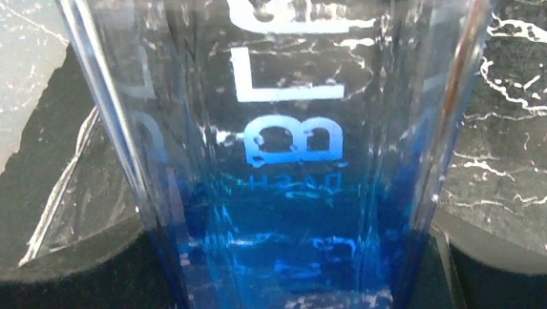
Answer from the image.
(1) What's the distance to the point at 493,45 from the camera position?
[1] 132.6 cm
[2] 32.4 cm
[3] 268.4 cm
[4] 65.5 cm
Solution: [2]
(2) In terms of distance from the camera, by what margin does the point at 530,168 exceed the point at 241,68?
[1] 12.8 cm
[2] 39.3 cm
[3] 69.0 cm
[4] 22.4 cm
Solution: [4]
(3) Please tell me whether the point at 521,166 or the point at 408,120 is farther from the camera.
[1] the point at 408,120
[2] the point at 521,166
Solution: [2]
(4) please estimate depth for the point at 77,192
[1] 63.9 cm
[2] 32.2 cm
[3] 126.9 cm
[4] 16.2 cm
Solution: [2]
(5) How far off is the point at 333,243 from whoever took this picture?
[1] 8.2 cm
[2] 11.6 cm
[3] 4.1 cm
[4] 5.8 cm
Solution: [1]
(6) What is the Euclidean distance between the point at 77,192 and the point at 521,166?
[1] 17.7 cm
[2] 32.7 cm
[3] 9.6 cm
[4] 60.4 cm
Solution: [2]
